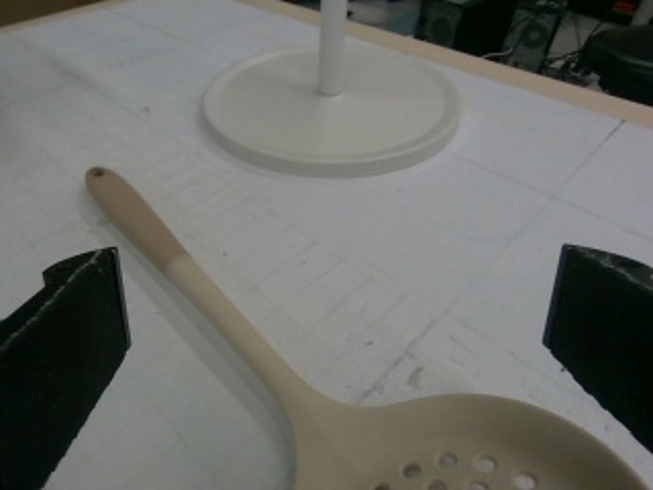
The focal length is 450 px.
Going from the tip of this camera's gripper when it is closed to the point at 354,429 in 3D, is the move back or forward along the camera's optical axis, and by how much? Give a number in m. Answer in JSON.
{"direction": "forward", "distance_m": 0.057}

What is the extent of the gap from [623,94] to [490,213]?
96.0 cm

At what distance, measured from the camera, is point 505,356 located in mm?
203

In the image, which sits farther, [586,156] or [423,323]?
[586,156]

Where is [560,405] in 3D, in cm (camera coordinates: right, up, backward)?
(9.4, -6.5, -18.7)

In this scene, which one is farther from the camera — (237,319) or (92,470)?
(237,319)

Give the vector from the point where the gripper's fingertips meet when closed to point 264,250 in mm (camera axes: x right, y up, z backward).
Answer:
(-34, 4, -134)

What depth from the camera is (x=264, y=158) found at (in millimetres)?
299

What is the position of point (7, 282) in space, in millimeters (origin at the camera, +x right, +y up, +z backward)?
(-171, -20, -222)

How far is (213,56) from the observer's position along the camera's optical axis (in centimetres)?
44.5

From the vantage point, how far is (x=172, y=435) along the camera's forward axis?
6.70 inches

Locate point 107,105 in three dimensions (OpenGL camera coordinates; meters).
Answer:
(-0.190, 0.121, -0.368)

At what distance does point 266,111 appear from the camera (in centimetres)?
33.8

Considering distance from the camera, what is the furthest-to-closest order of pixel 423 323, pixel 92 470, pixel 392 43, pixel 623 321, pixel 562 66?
pixel 562 66
pixel 392 43
pixel 423 323
pixel 92 470
pixel 623 321

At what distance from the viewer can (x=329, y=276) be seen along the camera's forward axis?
0.234 meters

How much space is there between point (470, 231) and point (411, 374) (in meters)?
0.104

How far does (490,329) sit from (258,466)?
4.76 inches

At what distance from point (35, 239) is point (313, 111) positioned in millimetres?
210

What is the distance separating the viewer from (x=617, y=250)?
255mm

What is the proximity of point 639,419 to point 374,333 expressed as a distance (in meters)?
0.137

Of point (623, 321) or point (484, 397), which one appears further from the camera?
point (484, 397)

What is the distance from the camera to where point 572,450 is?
155mm

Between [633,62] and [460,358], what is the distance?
105.1cm

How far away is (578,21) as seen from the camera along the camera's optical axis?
7.910ft

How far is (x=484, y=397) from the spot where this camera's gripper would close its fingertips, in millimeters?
93

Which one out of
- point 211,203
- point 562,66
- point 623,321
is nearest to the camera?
point 623,321

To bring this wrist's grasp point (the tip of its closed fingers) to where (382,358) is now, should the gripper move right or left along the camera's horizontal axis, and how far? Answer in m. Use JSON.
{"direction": "right", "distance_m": 0.026}
